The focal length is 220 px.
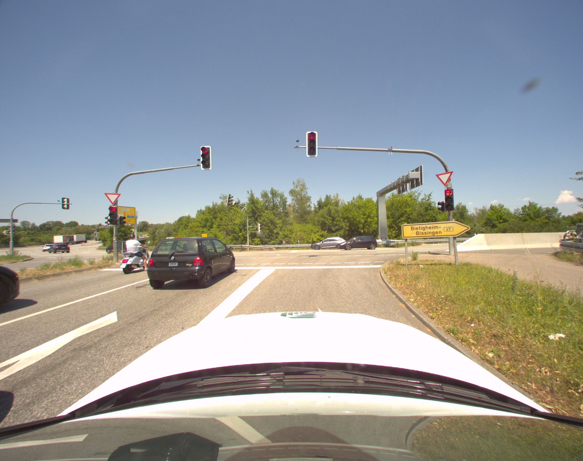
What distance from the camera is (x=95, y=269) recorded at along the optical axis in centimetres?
997

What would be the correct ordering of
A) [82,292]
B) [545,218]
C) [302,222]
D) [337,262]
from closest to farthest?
1. [82,292]
2. [337,262]
3. [302,222]
4. [545,218]

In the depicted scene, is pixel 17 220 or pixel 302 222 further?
pixel 302 222

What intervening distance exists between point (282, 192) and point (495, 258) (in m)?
36.1

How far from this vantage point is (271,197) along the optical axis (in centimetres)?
4096

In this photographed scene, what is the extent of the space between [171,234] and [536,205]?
126339mm

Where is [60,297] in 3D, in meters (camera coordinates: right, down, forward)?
(-5.79, 1.65, 5.36)

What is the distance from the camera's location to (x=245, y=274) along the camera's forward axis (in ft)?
26.4

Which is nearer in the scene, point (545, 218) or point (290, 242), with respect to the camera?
point (290, 242)

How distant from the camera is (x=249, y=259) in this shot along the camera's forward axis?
43.6 ft

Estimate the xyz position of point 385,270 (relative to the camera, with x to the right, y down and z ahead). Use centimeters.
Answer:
(299, 134, 723)

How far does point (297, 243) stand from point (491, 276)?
29794 mm

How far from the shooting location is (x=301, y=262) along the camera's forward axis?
11.0 meters

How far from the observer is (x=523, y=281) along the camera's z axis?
4524 millimetres

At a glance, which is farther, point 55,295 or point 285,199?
point 285,199

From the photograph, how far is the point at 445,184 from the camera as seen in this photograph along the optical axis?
11.8 m

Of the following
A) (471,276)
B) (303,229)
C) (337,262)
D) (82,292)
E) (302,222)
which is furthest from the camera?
(302,222)

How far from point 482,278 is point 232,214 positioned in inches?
1629

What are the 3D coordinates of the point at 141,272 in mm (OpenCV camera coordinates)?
(-6354, 1779, 9009)

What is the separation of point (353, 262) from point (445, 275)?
462 cm

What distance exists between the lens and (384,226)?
3188 cm

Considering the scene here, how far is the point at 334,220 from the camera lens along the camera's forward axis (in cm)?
3392

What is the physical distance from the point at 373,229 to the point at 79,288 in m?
37.8
